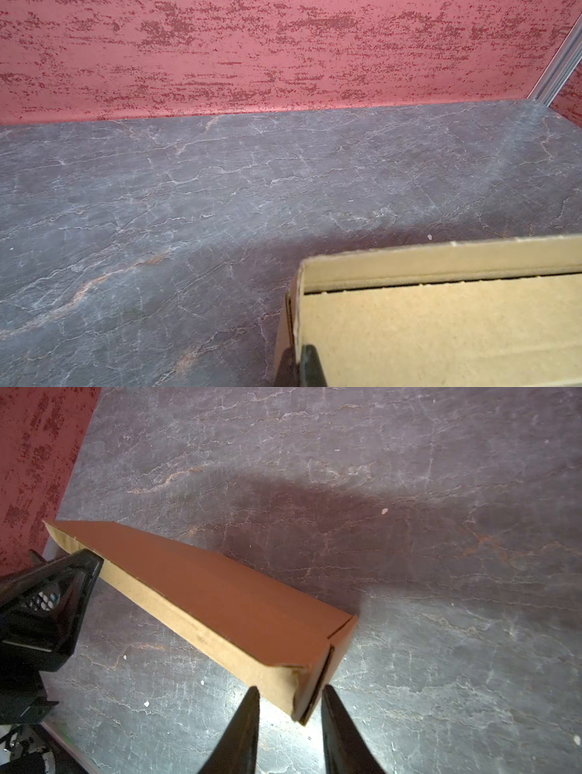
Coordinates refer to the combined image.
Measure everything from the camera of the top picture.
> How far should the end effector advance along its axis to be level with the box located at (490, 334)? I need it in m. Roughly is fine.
About 0.02 m, forward only.
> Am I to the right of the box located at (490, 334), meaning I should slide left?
nope
